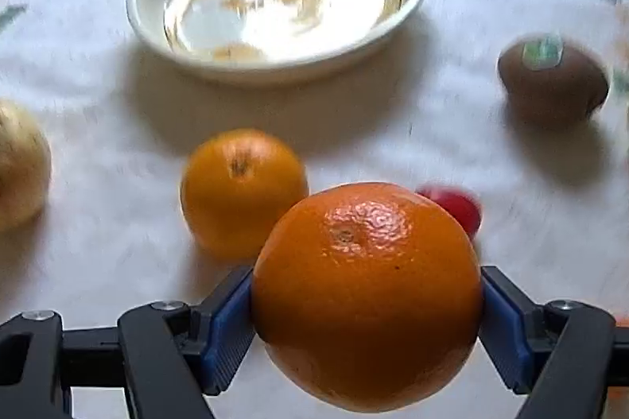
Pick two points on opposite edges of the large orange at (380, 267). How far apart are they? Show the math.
Actual size: about 4.7 cm
Endpoints: (322, 397), (414, 194)
Apparent size = sqrt((414 - 322)^2 + (397 - 194)^2) = 223 px
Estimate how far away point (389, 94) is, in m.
0.331
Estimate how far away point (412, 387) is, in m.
0.113
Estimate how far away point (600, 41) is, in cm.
35.5
